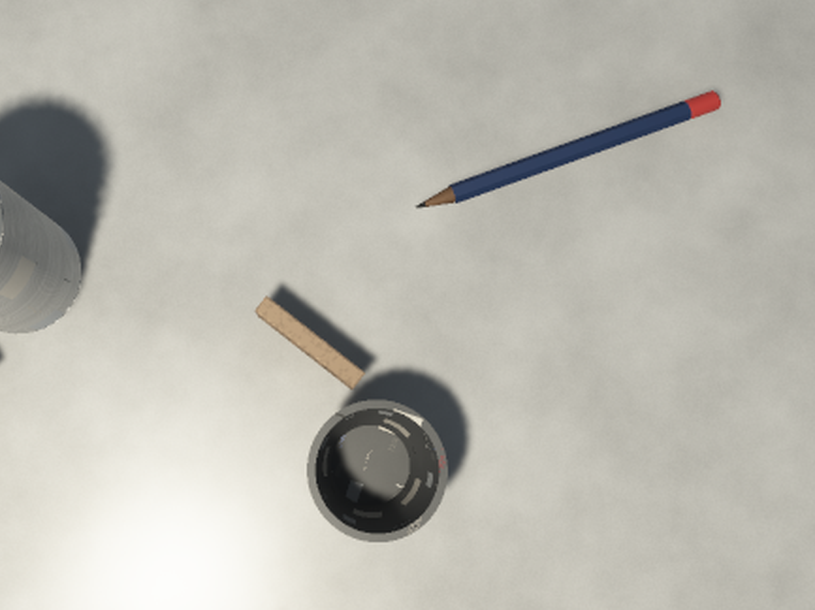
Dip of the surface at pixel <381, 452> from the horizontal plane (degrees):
0
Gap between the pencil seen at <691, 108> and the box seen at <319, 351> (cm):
7.2
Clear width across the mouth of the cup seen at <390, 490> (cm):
4.7
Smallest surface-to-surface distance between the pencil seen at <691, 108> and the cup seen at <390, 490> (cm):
9.1
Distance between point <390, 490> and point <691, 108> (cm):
21.3
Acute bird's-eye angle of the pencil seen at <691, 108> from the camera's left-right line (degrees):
20
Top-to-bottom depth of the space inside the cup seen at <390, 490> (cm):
5.2
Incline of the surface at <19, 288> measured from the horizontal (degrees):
90
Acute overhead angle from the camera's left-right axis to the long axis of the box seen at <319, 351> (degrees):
38
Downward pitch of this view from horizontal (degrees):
82
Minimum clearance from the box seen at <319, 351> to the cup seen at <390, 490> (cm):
0.8
